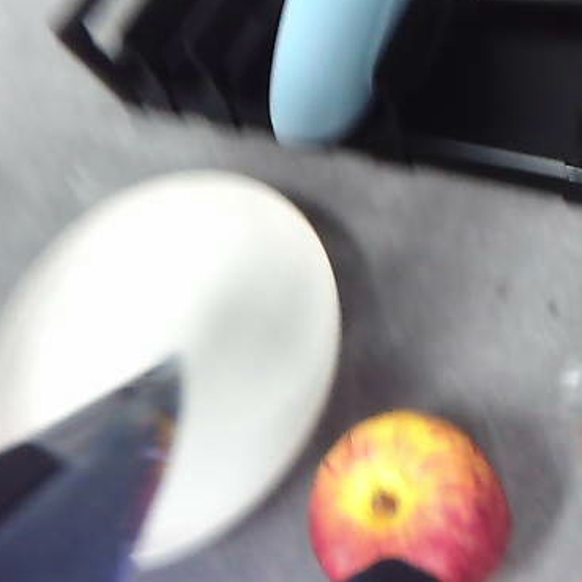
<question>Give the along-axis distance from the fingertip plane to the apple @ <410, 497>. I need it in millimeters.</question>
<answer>About 79 mm.</answer>
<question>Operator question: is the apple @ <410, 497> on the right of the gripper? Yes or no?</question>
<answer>Yes.</answer>
